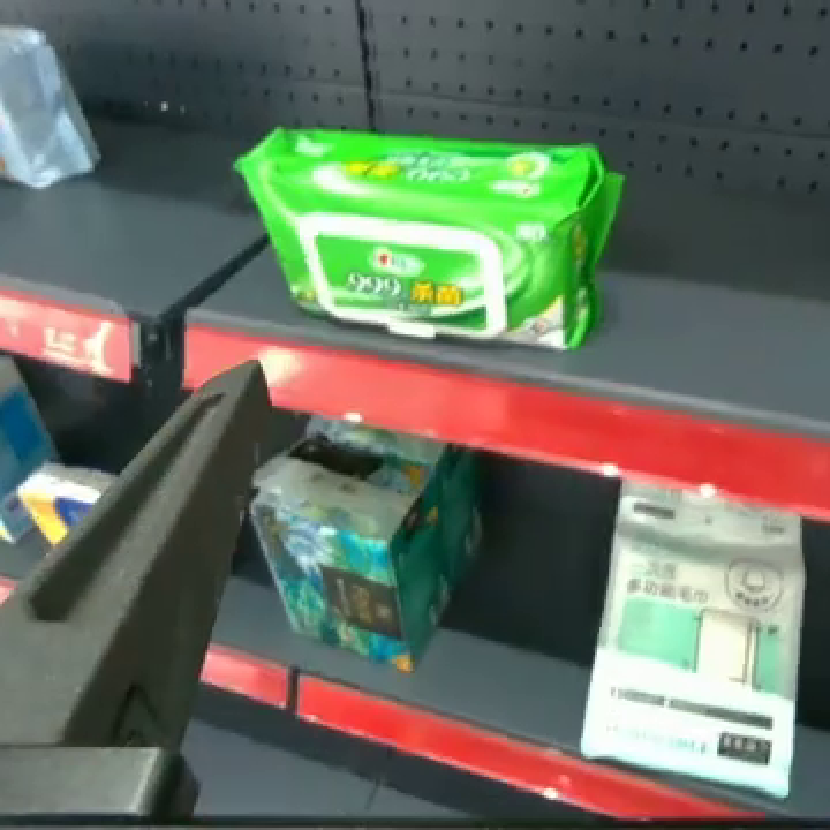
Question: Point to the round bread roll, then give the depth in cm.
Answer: I'd need a view that shows the round bread roll, and this one doesn't.

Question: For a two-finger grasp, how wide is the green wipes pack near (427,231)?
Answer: ~10.9 centimeters

